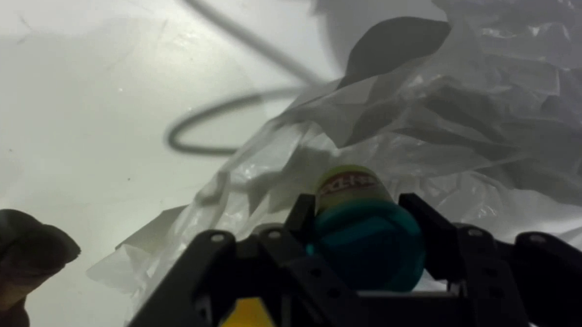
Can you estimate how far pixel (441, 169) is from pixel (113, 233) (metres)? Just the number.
0.205
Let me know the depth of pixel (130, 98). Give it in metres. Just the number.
0.194
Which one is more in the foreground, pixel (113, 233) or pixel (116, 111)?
pixel (116, 111)
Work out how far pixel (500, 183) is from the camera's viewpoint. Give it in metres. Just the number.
0.213
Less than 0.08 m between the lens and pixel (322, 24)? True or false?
false
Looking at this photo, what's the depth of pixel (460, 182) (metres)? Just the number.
0.212
